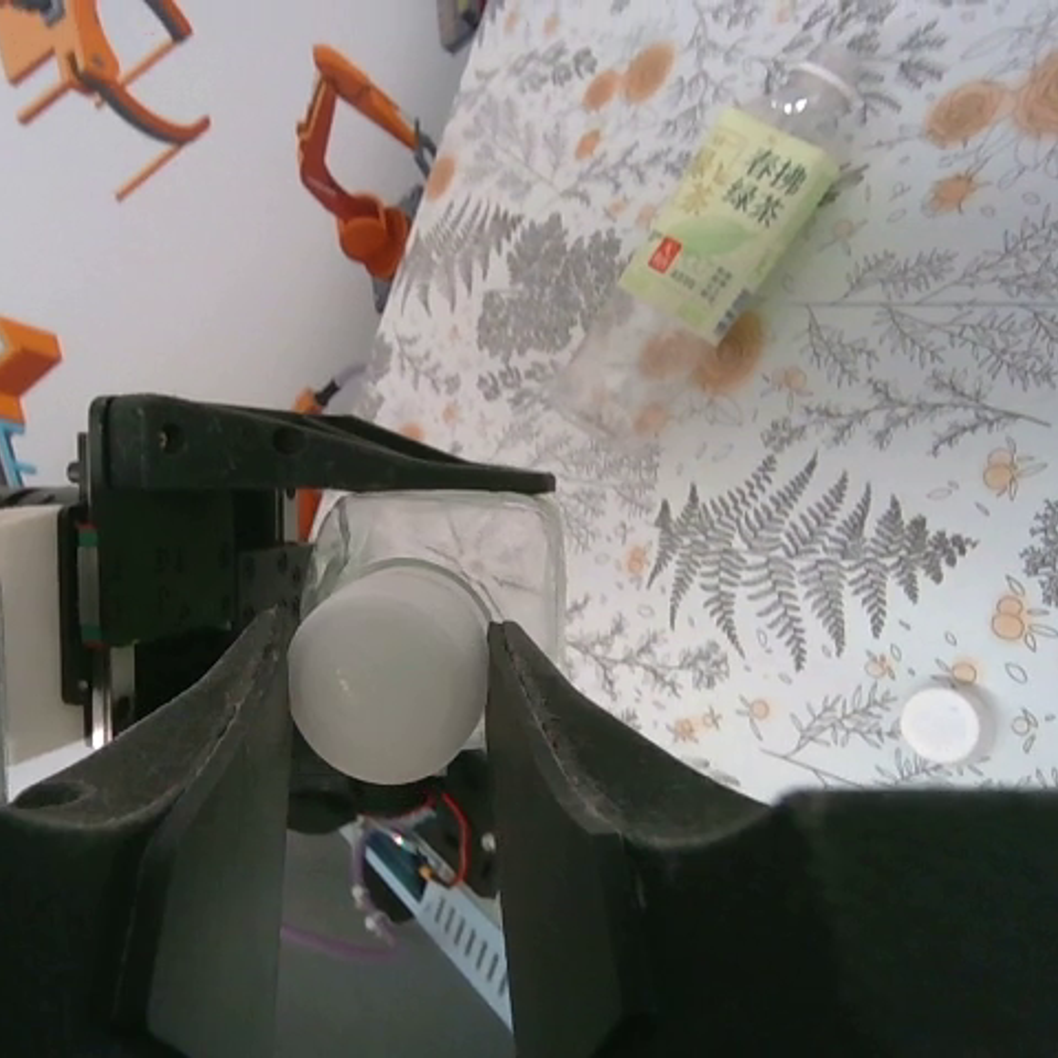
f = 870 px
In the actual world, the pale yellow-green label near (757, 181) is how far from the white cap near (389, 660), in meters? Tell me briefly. The pale yellow-green label near (757, 181) and the white cap near (389, 660) are 0.369 meters apart.
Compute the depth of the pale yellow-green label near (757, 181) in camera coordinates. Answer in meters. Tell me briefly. In camera coordinates, the pale yellow-green label near (757, 181) has a depth of 0.411 meters.
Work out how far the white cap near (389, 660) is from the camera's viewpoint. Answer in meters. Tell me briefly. The estimated depth of the white cap near (389, 660) from the camera is 0.142 meters.
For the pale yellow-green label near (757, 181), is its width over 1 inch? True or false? true
